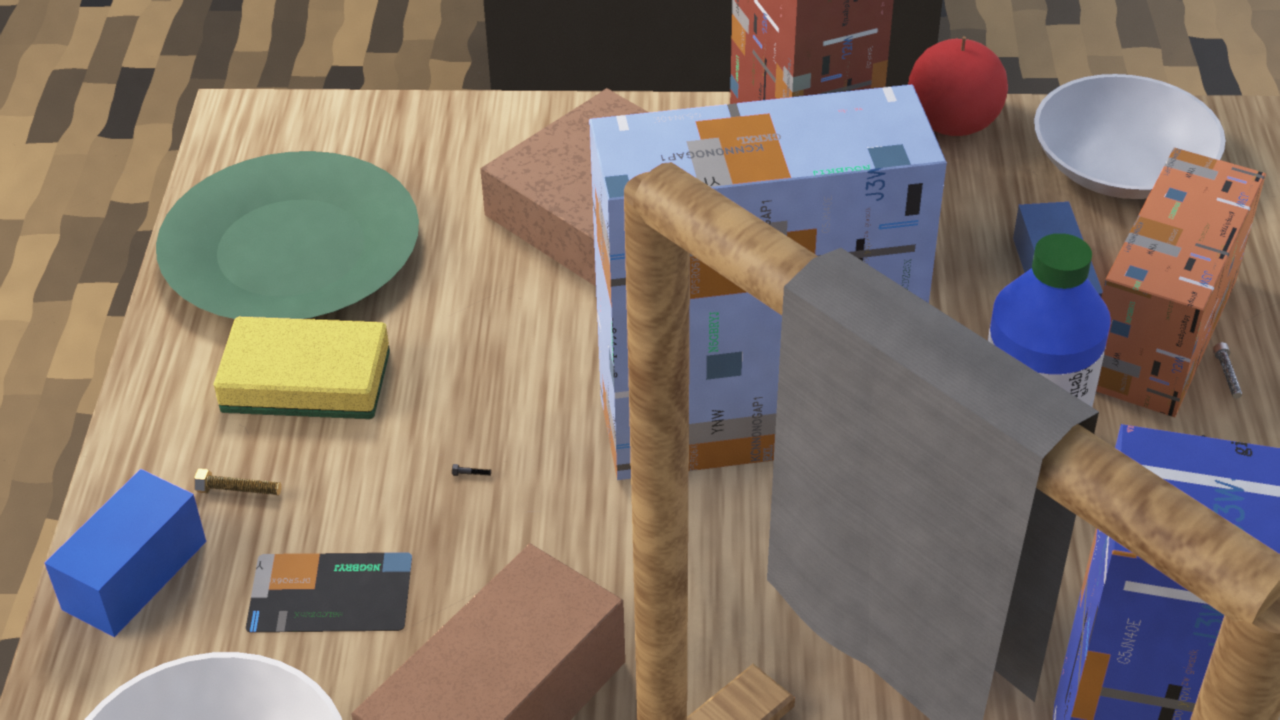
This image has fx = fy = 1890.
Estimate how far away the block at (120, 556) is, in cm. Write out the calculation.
True size ≈ 9.0 cm
Opposite edges: (67, 612), (185, 490)
Size in the image = √((185 − 67)² + (612 − 490)²) = 170 px
Depth = focal length × true size ÷ size in the image = 1890 × 9.0 ÷ 170 = 100.1 cm
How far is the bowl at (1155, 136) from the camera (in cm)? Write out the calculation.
True size ≈ 12.3 cm
Opposite edges: (1037, 136), (1224, 136)
Size in the image = 1224 − 1037 = 187 px
Depth = focal length × true size ÷ size in the image = 1890 × 12.3 ÷ 187 = 124.3 cm
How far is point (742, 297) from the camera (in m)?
1.008
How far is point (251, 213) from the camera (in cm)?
126.4
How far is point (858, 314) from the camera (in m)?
0.614
